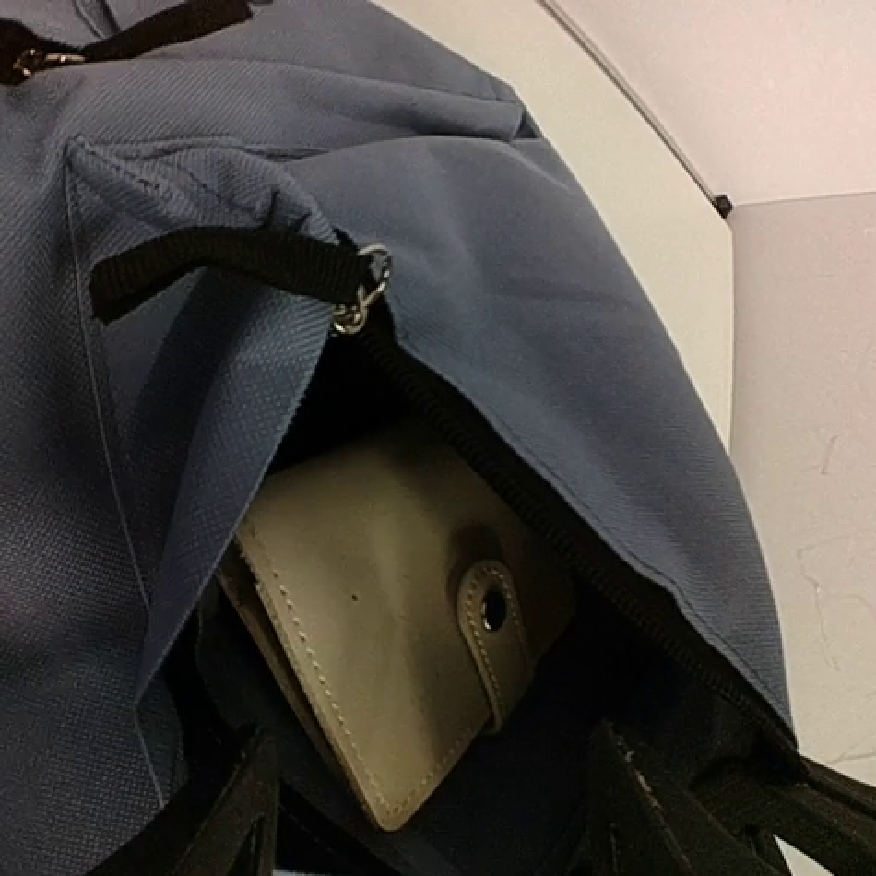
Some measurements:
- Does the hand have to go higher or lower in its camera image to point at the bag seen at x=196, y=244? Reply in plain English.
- Shift up, then it points at the bag seen at x=196, y=244.
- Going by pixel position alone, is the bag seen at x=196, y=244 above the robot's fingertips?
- Yes.
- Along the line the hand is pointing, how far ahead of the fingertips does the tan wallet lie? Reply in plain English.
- Something like 1.3 inches.
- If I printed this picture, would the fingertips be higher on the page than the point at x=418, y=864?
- Yes.
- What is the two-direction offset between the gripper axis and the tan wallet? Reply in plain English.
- Translate 0.3 inches to the left and 0.1 inches up.
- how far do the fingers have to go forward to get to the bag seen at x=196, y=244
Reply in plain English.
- Roughly 1.1 inches.
